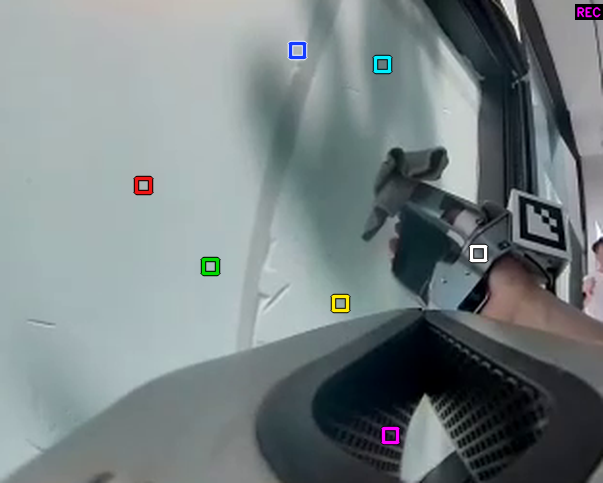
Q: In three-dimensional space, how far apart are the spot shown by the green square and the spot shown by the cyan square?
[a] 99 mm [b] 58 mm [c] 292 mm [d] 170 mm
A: c
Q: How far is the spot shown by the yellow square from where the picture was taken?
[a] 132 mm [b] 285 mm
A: b
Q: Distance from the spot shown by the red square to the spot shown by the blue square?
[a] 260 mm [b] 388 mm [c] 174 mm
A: c
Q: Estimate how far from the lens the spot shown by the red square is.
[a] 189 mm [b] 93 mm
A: a
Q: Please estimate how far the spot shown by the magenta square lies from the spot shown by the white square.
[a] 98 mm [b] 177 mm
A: b
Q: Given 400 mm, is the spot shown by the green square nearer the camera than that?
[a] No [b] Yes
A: b
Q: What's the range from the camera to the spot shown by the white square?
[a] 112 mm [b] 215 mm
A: b
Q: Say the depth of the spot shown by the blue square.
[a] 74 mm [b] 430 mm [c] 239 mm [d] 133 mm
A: c
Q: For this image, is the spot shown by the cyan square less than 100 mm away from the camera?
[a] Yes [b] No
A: b
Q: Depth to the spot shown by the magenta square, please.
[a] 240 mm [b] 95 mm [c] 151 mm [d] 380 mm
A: b
